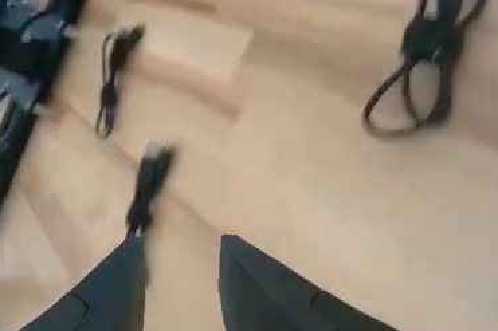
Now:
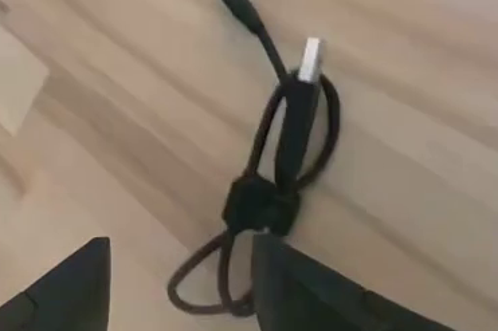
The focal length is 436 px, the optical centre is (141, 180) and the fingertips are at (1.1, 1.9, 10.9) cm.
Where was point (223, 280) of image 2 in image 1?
[408, 100]
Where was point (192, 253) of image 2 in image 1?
[377, 88]
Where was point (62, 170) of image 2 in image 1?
[267, 93]
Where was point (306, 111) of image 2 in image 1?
out of view
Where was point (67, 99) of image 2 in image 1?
[268, 46]
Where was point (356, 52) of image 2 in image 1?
out of view
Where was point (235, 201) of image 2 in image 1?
[409, 38]
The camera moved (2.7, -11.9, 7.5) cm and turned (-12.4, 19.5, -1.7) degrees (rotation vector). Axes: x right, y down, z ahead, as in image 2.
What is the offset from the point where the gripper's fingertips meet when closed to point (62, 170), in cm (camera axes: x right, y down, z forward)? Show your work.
Same point in image 1: (267, 93)
Lens distortion: small
With the camera's turn undone = (267, 93) rotated by (12.4, -19.5, 1.7) degrees = (122, -4)
Shift in y = -4 - 170 = -174 px
Pixels from centre = -4 - 180 = -184 px
Depth = (focal length * move down - pixels from centre * move ahead) / shift = (436 * (-11.9) - (-184) * 7.5) / (-174) = (-5188.4 - (-1380)) / (-174) = -3808.4 / (-174) = 21.9 cm
Right of the camera = (x - centre x) * depth / focal length = (62 - 141) * 21.9 / 436 = -4.0 cm
Down from the camera = (y - centre y) * depth / focal length = (170 - 180) * 21.9 / 436 = -0.5 cm
From the fingertips = (right, down, depth) - fingertips = (-4.0, -0.5, 21.9) - (1.1, 1.9, 10.9) = (-5.1, -2.4, 11.0) cm
If I closed now, would that point be between the fingertips? no
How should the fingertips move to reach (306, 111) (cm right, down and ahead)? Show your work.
Same point in image 1: out of view, so can't triangulate
Depth by eye ≈ 14.0 cm
Right of the camera = (x - centre x) * depth / focal length = (306 - 141) * 14.0 / 436 = 5.3 cm
Down from the camera = (y - centre y) * depth / focal length = (111 - 180) * 14.0 / 436 = -2.2 cm
From the fingertips = (right, down, depth) - fingertips = (5.3, -2.2, 14.0) - (1.1, 1.9, 10.9) = (4.2, -4.1, 3.1) cm
If I closed now, would that point be between the fingertips? no
